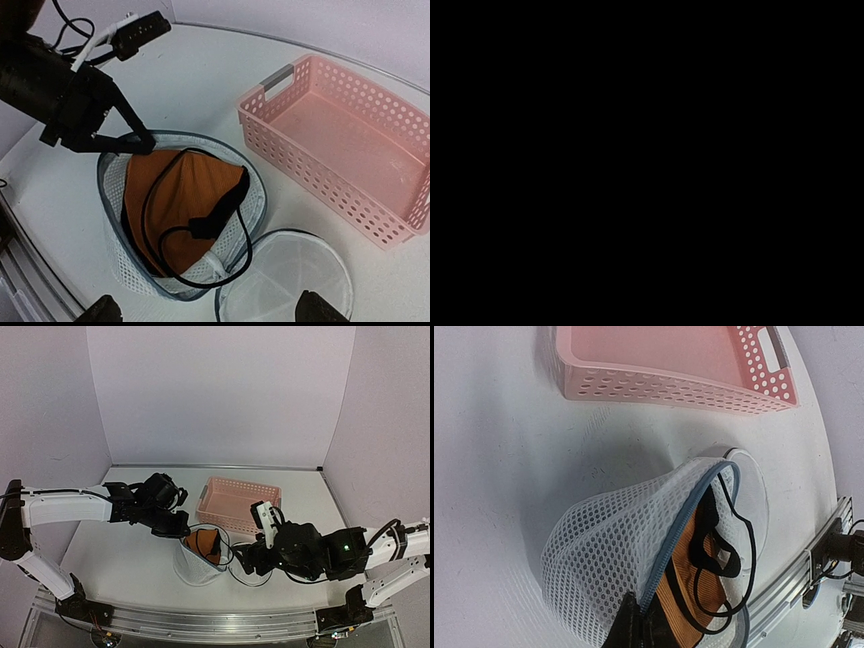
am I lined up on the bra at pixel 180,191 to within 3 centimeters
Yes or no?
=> No.
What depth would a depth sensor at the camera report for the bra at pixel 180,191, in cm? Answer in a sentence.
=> It's about 25.5 centimeters away.
